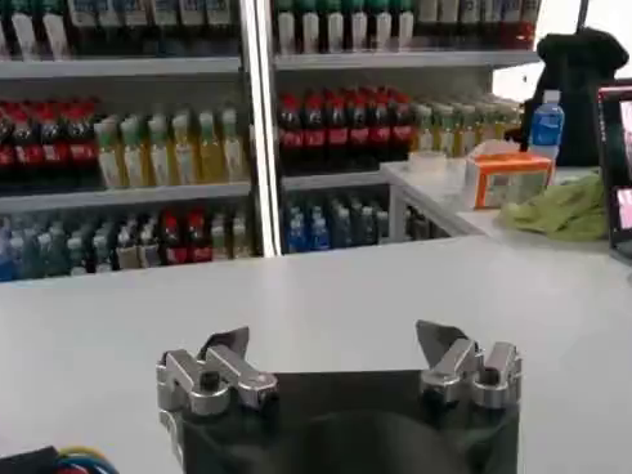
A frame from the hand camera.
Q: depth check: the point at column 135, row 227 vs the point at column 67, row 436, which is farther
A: the point at column 135, row 227
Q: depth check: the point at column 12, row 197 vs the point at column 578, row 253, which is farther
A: the point at column 12, row 197
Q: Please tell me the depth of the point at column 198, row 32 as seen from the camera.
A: approx. 4.0 ft
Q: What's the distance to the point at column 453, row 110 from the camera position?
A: approx. 4.5 ft
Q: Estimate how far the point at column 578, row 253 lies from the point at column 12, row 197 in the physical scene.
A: approx. 4.6 ft
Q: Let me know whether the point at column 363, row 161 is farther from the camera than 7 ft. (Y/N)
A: N
